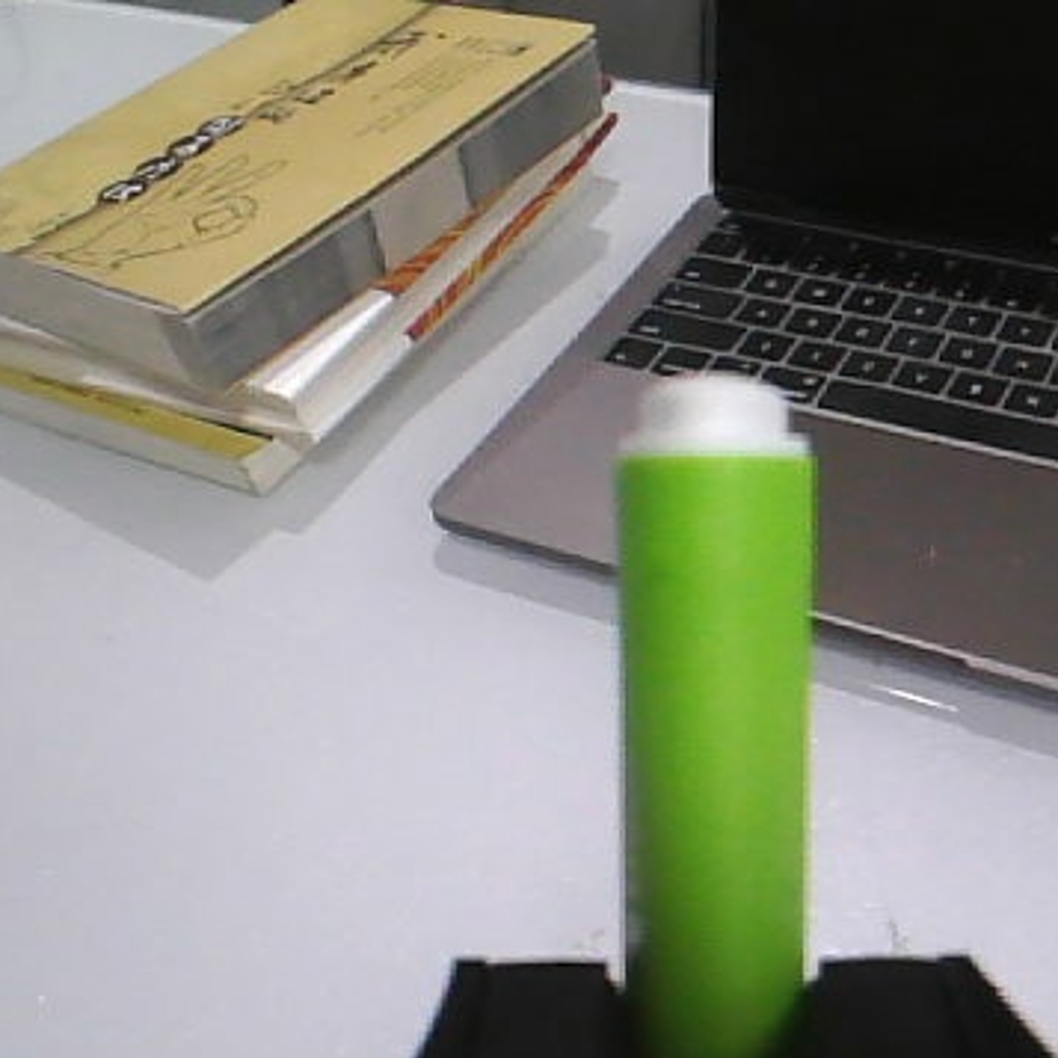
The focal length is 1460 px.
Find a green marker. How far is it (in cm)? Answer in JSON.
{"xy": [715, 475], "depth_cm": 10.1}
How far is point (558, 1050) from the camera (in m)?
0.101
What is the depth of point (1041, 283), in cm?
51.8
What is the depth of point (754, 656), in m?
0.104
